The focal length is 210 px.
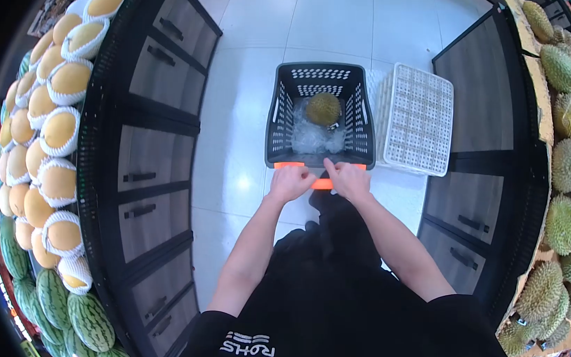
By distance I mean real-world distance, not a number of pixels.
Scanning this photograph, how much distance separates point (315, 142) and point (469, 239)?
0.973m

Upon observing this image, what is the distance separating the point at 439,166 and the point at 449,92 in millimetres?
448

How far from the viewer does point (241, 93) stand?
133.5 centimetres

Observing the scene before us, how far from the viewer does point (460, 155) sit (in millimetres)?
857

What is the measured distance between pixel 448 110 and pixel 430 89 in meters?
0.157

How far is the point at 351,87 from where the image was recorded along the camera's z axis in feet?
3.109

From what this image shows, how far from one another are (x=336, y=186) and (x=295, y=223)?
827 millimetres

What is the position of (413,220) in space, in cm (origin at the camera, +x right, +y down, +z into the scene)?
(83.6, 27.1, 120.3)

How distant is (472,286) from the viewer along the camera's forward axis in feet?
1.829

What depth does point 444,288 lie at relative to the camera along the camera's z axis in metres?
0.224

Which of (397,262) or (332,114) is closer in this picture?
(397,262)

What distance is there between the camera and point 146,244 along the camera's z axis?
3.036 ft

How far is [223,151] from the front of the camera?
1382 mm

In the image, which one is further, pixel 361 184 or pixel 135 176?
pixel 135 176

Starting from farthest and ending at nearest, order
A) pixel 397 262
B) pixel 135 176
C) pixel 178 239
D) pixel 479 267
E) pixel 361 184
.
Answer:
pixel 178 239 > pixel 135 176 > pixel 479 267 > pixel 361 184 > pixel 397 262

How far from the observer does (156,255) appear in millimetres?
1021

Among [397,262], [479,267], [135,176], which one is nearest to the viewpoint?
[397,262]

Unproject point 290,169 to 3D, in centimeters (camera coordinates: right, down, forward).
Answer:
(1.2, -2.1, 49.0)

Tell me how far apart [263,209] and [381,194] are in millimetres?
1019

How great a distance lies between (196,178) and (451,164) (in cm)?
159.8

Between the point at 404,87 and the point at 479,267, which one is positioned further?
the point at 404,87

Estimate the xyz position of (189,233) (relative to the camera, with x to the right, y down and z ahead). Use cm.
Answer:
(-68.8, 37.3, 136.8)

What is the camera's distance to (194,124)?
1.286 metres
